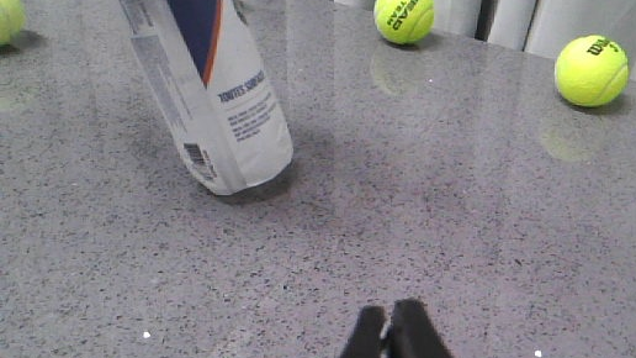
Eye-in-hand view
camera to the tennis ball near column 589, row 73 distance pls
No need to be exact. 56 centimeters
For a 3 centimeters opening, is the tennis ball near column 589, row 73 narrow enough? no
